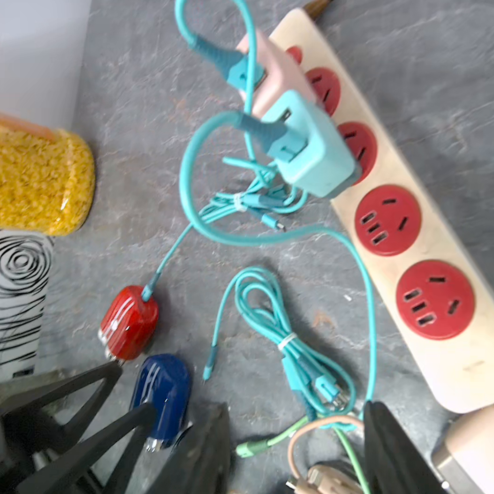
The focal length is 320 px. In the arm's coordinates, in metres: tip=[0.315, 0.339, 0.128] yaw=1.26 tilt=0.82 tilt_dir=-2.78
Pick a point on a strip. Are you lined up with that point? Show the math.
Strip: pixel (483, 363)
Where the gripper would land, going straight down: (403, 352)
Gap right in the image: about 0.045 m
Gap up in the image: about 0.005 m (measured in the arm's xy plane; from this camera angle, the point appears below the landing spot)
Image right, in the arm's axes = (cos(yaw), sin(yaw)) = (cos(1.26), sin(1.26)) = (0.306, 0.952)
Image up, in the arm's axes = (-sin(yaw), cos(yaw)) = (-0.952, 0.306)
Move = gap right * image right + gap up * image up = 0.045 * (0.306, 0.952) + 0.005 * (-0.952, 0.306) = (0.009, 0.044) m
New position = tip + move = (0.315, 0.339) + (0.009, 0.044) = (0.324, 0.383) m
Distance to move = sqrt(0.009^2 + 0.044^2) = 0.045 m
Lined up (within 0.02 m)? 0.045 >= 0.02, so no
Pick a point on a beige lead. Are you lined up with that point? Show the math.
Beige lead: pixel (323, 489)
Where the gripper would land, going straight down: (403, 352)
Gap right in the image: about -0.042 m
Gap up in the image: about -0.074 m
Image right, in the arm's axes = (cos(yaw), sin(yaw)) = (cos(1.26), sin(1.26)) = (0.306, 0.952)
Image up, in the arm's axes = (-sin(yaw), cos(yaw)) = (-0.952, 0.306)
Move = gap right * image right + gap up * image up = -0.042 * (0.306, 0.952) + (-0.074) * (-0.952, 0.306) = (0.058, -0.063) m
New position = tip + move = (0.315, 0.339) + (0.058, -0.063) = (0.373, 0.276) m
Distance to move = sqrt(0.058^2 + (-0.063)^2) = 0.086 m
Lined up (within 0.02 m)? 0.086 >= 0.02, so no
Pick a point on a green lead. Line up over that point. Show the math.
Green lead: pixel (269, 440)
Where the gripper would land, going straight down: (403, 352)
Gap right in the image: about -0.101 m
Gap up in the image: about -0.071 m
Image right, in the arm's axes = (cos(yaw), sin(yaw)) = (cos(1.26), sin(1.26)) = (0.306, 0.952)
Image up, in the arm's axes = (-sin(yaw), cos(yaw)) = (-0.952, 0.306)
Move = gap right * image right + gap up * image up = -0.101 * (0.306, 0.952) + (-0.071) * (-0.952, 0.306) = (0.037, -0.118) m
New position = tip + move = (0.315, 0.339) + (0.037, -0.118) = (0.352, 0.221) m
Distance to move = sqrt(0.037^2 + (-0.118)^2) = 0.124 m
Already lined up (within 0.02 m)? 0.124 >= 0.02, so no
